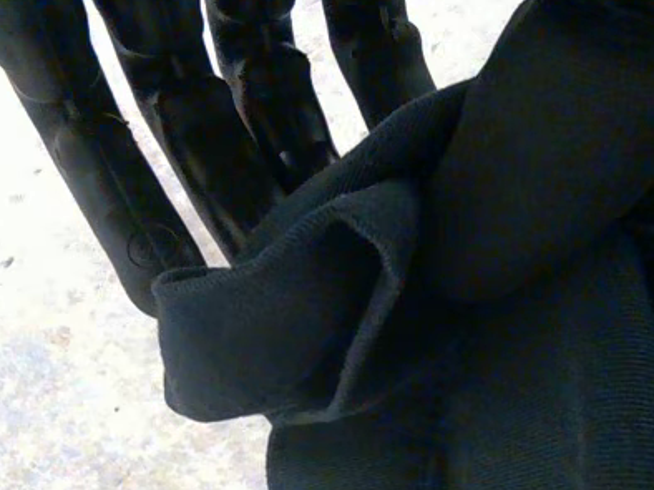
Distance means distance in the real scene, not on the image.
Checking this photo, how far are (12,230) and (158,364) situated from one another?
0.187 m

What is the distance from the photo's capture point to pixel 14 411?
0.587 meters

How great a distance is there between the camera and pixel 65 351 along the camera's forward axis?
61.1 centimetres

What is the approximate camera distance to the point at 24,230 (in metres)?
0.626

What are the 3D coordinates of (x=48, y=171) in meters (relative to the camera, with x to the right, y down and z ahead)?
(-0.270, -0.070, 0.645)

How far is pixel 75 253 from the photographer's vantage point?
635mm

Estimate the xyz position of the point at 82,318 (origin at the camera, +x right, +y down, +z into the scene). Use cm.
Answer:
(-23.4, 7.1, 62.3)

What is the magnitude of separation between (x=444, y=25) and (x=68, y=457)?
2.114 ft

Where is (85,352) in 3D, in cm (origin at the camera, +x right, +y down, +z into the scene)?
(-22.9, 10.3, 61.6)

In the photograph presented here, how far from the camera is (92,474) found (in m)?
0.592

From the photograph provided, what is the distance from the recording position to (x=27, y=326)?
607 mm

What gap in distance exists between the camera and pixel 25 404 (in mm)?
591

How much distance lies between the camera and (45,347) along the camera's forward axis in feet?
1.991

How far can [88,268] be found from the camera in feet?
2.084

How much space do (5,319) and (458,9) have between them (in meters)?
0.630
